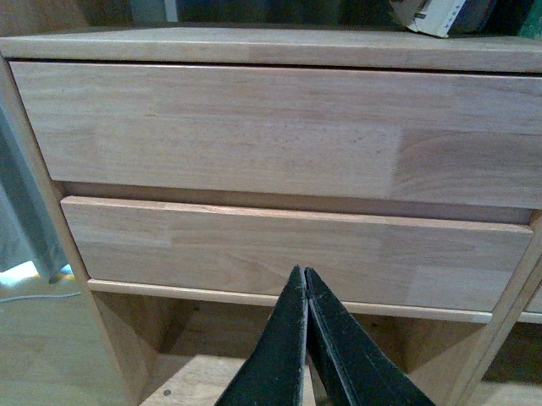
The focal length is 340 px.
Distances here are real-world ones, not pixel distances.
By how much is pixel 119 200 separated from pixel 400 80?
0.336 meters

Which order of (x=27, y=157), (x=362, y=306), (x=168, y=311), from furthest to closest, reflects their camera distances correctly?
(x=168, y=311)
(x=362, y=306)
(x=27, y=157)

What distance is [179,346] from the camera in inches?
30.81

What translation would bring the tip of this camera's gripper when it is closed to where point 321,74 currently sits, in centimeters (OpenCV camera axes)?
(3.6, -14.1, 19.8)

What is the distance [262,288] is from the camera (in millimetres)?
452

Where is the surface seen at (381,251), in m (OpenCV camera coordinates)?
(0.131, 0.052, 0.399)

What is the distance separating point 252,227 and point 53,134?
0.782 feet

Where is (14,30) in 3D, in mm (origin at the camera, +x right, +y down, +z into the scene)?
(-257, -178, 337)

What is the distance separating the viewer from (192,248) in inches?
16.76

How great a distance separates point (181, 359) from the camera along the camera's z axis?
755mm

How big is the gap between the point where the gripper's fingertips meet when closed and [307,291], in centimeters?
1.6

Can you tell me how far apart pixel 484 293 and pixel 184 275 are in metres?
0.388

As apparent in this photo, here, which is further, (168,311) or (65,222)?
(168,311)

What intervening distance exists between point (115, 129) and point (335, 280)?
31.1 cm

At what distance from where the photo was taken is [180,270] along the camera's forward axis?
1.473 ft

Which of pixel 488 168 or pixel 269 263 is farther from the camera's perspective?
pixel 269 263

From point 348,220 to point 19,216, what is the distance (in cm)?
97.6

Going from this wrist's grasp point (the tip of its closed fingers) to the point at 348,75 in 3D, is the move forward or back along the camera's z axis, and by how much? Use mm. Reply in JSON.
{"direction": "forward", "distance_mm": 197}

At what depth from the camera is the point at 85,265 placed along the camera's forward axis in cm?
46.4

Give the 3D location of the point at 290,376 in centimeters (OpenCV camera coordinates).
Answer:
(0.4, 3.0, 6.1)

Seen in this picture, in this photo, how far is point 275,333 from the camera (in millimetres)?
71

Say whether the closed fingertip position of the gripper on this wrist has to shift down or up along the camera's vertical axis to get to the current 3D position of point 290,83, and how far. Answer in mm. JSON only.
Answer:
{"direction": "up", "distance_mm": 135}

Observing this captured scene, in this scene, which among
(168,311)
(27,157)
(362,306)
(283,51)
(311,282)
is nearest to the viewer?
(311,282)

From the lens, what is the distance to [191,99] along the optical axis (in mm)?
324

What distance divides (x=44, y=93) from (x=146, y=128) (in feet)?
0.345

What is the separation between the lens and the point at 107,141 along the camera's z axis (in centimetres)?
35.8

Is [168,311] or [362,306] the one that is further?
[168,311]
